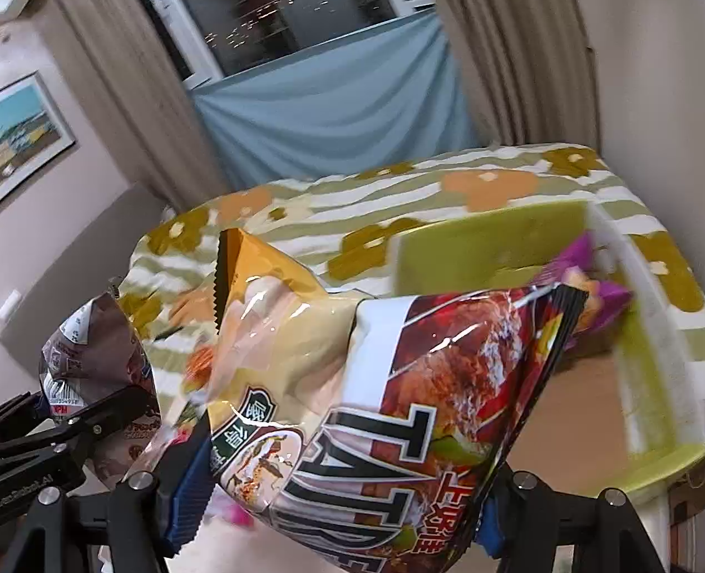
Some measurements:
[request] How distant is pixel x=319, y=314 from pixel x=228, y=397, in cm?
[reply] 4.0 cm
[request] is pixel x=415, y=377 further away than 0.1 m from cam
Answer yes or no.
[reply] no
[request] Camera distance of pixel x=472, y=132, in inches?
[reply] 53.5 in
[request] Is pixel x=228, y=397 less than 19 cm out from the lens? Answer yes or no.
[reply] yes
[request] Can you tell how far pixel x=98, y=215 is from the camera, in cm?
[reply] 129.3 cm
